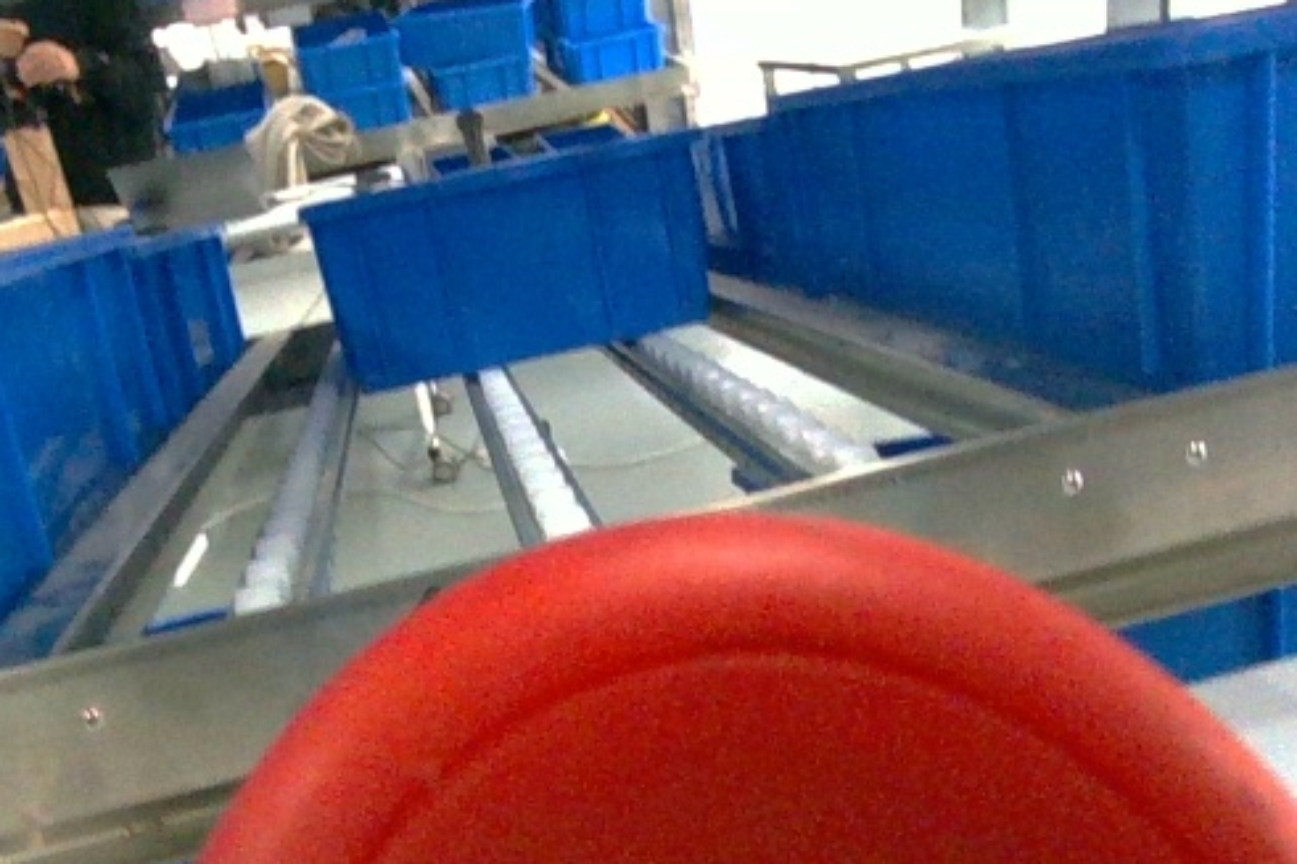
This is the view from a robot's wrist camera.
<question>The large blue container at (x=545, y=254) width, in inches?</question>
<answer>~6.5 in.</answer>
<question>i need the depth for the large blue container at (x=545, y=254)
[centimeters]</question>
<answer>~91.7 cm.</answer>
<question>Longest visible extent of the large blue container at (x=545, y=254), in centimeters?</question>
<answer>~32.6 cm.</answer>
